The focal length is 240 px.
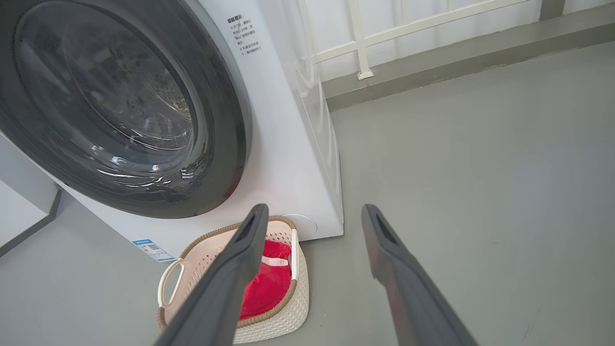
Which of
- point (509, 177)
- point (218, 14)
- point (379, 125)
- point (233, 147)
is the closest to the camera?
point (218, 14)

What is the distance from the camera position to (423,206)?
1.858 ft

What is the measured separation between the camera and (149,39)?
29.4 centimetres

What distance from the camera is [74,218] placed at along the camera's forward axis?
47.15 inches

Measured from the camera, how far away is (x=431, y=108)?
864 millimetres

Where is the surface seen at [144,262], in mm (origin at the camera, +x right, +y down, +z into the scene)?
(-522, 289, 750)

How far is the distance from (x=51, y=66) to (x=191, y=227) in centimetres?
39.6

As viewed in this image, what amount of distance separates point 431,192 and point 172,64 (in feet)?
1.959

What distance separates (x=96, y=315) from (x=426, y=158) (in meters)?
1.053

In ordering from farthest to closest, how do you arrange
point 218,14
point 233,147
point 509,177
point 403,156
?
point 403,156 > point 509,177 > point 233,147 > point 218,14

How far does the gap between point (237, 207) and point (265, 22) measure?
0.357m

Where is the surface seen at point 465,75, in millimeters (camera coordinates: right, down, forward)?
(665, -404, 967)

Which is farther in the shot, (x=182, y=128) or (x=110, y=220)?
(x=110, y=220)

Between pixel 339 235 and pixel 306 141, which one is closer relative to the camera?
pixel 306 141

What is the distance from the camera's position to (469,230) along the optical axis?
0.484m

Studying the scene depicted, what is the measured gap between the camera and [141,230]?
0.594 m

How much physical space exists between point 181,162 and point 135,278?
1.755 feet

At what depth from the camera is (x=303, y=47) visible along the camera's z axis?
0.514 metres

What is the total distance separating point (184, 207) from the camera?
46.9 cm

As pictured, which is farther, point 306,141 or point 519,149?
point 519,149

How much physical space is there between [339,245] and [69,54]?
0.611 metres

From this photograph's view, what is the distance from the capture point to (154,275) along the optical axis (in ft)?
2.264

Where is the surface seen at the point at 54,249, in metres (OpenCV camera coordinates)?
(-1.172, 0.358, 1.041)
